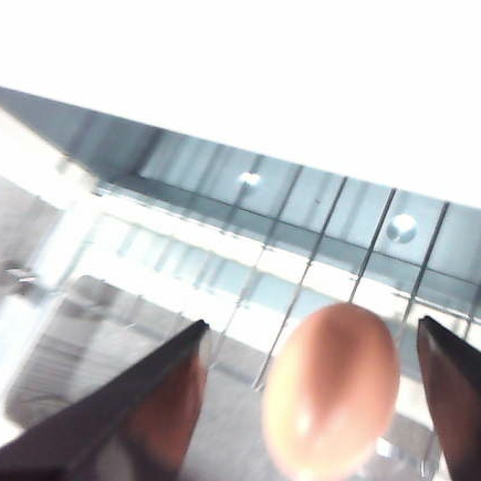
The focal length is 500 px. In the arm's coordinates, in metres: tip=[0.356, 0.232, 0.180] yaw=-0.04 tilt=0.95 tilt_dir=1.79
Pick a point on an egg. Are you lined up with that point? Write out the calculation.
Egg: pixel (330, 395)
Spot straight below the gripper: (351, 366)
Offset right in the image ≈ -0.006 m
Offset up in the image ≈ -0.008 m
Image right, in the arm's axes = (cos(yaw), sin(yaw)) = (cos(-0.04), sin(-0.04)) = (0.999, -0.040)
Image up, in the arm's axes = (-sin(yaw), cos(yaw)) = (0.040, 0.999)
Move = offset right × image right + offset up × image up = -0.006 × (0.999, -0.040) + (-0.008) × (0.040, 0.999) = (-0.006, -0.008) m
New position = tip + move = (0.356, 0.232) + (-0.006, -0.008) = (0.350, 0.224) m
Length of the move = √((-0.006)² + (-0.008)²) = 0.010 m
Lined up (within 0.02 m)? 0.010 < 0.02, so yes
